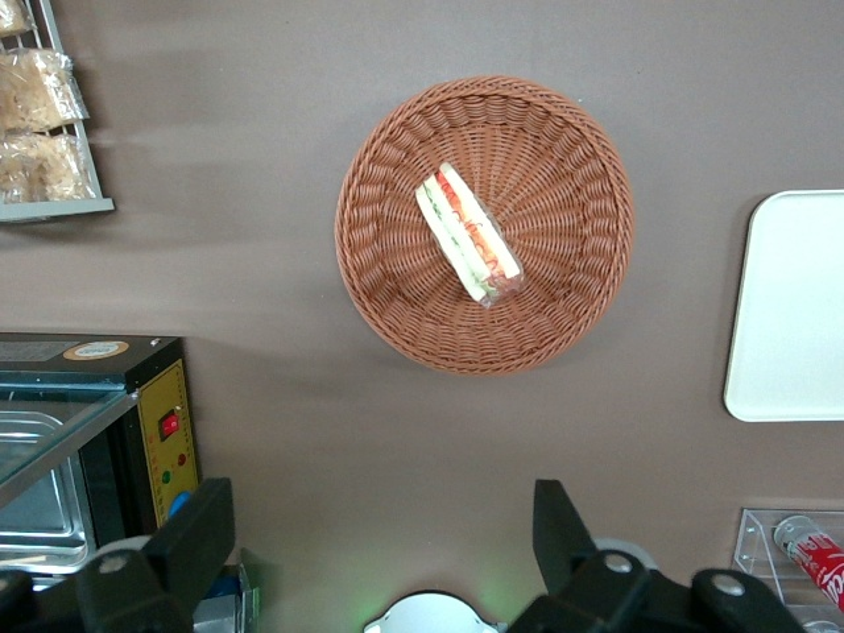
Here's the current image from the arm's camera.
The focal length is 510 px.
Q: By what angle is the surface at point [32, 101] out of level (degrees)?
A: 4°
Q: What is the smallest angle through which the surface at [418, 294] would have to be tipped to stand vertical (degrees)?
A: 87°
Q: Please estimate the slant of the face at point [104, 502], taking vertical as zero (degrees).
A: 78°
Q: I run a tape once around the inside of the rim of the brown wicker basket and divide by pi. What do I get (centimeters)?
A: 27.4 centimetres
